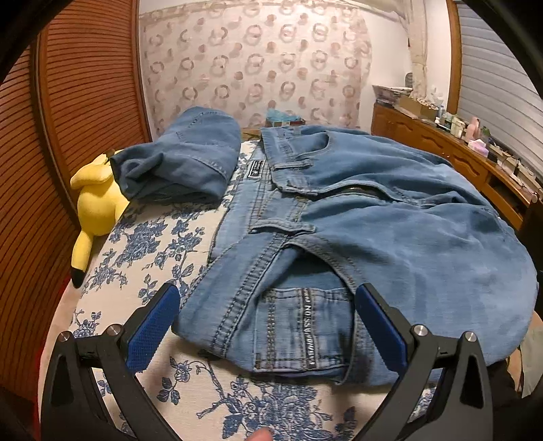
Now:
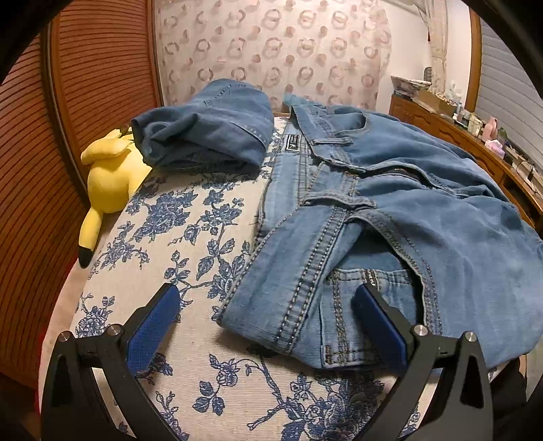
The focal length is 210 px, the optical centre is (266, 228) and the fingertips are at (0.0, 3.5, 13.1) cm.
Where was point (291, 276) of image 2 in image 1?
[227, 296]
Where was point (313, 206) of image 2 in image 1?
[258, 233]
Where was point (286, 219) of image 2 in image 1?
[231, 247]
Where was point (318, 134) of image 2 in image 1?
[279, 159]
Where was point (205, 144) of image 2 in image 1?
[172, 179]
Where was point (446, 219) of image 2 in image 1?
[400, 233]
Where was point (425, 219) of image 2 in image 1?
[370, 237]
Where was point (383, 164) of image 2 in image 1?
[338, 184]
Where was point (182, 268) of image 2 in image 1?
[152, 288]
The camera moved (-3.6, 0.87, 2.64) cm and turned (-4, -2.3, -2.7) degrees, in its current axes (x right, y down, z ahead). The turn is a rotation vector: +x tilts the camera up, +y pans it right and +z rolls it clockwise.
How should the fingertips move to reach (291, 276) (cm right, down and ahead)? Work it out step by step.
In image 1: (227, 296)
Lens distortion: small
Without the rotation = (227, 296) rotated by (4, 2.3, 2.7) degrees = (234, 278)
Parallax in x = 234 - 291 = -57 px
Pixels from centre = 234 - 266 = -32 px
Depth = (focal length × move right - pixels from centre × move ahead) / parallax = (210 × (-3.6) - (-32) × 2.64) / (-57) = (-756 - (-84.48)) / (-57) = -671.52 / (-57) = 11.8 cm
Right of the camera = (x - centre x) × depth / focal length = (291 - 266) × 11.8 / 210 = 1.4 cm
Down from the camera = (y - centre y) × depth / focal length = (276 - 228) × 11.8 / 210 = 2.7 cm
Offset = (right, down, depth) - fingertips = (1.4, 2.7, 11.8) - (0.0, 3.5, 13.1) = (1.4, -0.8, -1.3) cm
Between the fingers? maybe
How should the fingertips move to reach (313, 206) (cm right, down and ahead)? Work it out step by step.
In image 1: (258, 233)
Lens distortion: small
Without the rotation = (258, 233) rotated by (4, 2.3, 2.7) degrees = (267, 218)
Parallax in x = 267 - 313 = -46 px
Pixels from centre = 267 - 266 = 1 px
Depth = (focal length × move right - pixels from centre × move ahead) / parallax = (210 × (-3.6) - 1 × 2.64) / (-46) = (-756 - 2.64) / (-46) = -758.64 / (-46) = 16.5 cm
Right of the camera = (x - centre x) × depth / focal length = (313 - 266) × 16.5 / 210 = 3.7 cm
Down from the camera = (y - centre y) × depth / focal length = (206 - 228) × 16.5 / 210 = -1.7 cm
Offset = (right, down, depth) - fingertips = (3.7, -1.7, 16.5) - (0.0, 3.5, 13.1) = (3.7, -5.2, 3.4) cm
Between the fingers? no
